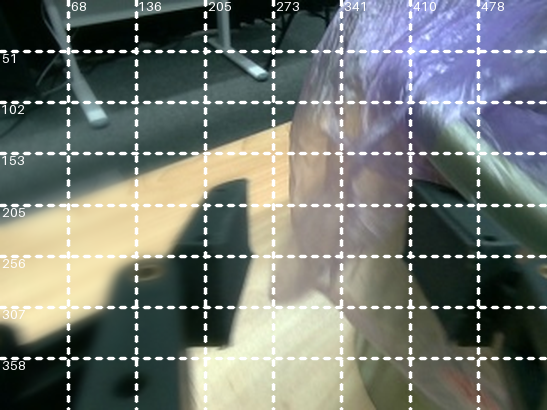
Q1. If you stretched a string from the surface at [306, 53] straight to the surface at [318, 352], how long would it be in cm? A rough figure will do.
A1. Approx. 210 cm.

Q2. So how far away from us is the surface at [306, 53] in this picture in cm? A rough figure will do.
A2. Approx. 210 cm.

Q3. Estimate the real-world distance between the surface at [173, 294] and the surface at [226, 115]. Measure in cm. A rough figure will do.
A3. Approx. 162 cm.

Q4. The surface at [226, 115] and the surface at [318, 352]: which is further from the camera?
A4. The surface at [226, 115].

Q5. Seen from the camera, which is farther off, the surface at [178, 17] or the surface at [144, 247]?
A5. The surface at [178, 17].

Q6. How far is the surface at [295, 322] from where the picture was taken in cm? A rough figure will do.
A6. Approx. 26 cm.

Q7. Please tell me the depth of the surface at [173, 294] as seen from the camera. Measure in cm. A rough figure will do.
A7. Approx. 7 cm.

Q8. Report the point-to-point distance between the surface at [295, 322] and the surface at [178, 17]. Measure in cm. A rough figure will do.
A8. Approx. 216 cm.

